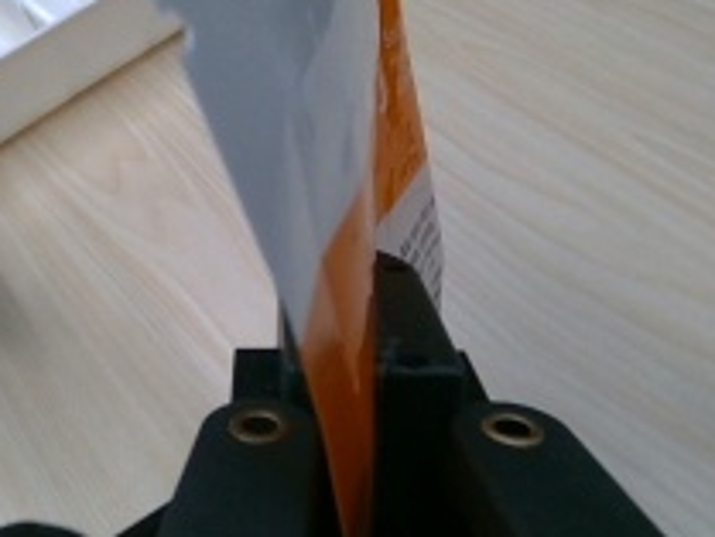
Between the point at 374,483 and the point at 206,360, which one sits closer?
the point at 374,483

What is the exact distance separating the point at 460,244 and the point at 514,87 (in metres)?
0.098

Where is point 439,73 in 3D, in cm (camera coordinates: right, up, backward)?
(3.9, 9.6, -37.1)

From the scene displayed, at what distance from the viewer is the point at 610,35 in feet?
1.234

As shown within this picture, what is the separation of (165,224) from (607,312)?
18.5cm

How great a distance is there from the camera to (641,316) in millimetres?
284

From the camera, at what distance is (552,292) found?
29.2 cm

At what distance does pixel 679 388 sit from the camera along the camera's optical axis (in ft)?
0.877

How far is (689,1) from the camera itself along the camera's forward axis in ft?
1.265

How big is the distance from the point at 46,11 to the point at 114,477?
0.309 m

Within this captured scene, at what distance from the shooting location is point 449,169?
333 millimetres

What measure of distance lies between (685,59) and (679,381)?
0.557 ft

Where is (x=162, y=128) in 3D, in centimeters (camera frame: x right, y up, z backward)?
(-9.8, 7.1, -36.5)

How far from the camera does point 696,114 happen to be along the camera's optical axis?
341 mm

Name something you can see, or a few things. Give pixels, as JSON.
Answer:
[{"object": "pouch", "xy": [295, 63]}]

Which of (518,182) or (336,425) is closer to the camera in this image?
(336,425)

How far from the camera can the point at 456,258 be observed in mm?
304

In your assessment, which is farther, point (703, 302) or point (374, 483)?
point (703, 302)
